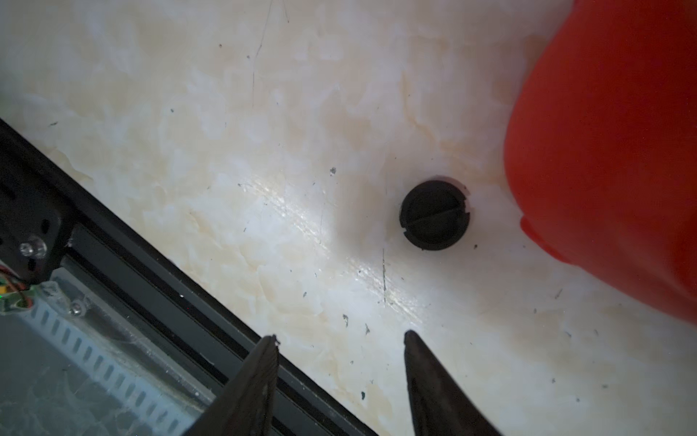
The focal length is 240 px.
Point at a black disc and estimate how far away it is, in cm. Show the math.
Location: (434, 218)
Edges: (425, 182), (441, 249)
Size in pixels = sqrt((441 - 425)**2 + (249 - 182)**2) = 69 px
True size ~ 3.5 cm
Depth = focal length * true size / size in pixels = 240 * 3.5 / 69 = 12.2 cm
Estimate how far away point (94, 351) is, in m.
0.194
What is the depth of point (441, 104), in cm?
12.6
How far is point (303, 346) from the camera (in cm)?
16.7
